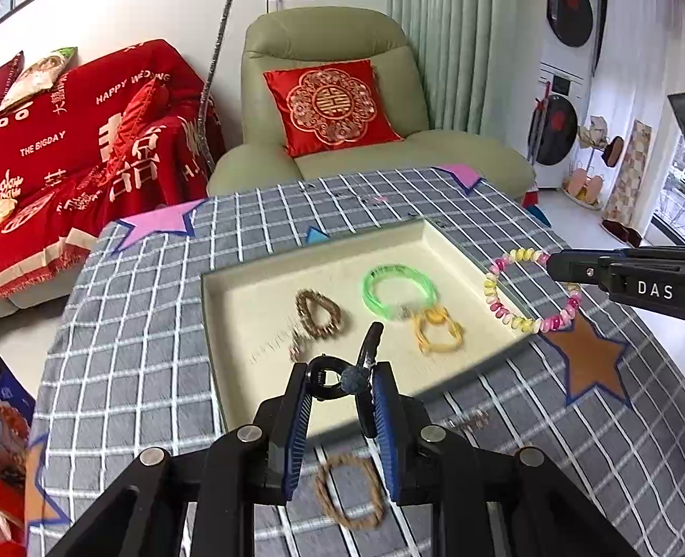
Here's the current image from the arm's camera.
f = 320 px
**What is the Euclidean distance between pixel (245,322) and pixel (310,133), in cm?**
approx. 86.3 cm

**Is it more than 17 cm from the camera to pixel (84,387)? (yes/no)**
yes

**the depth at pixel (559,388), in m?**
approx. 0.252 m

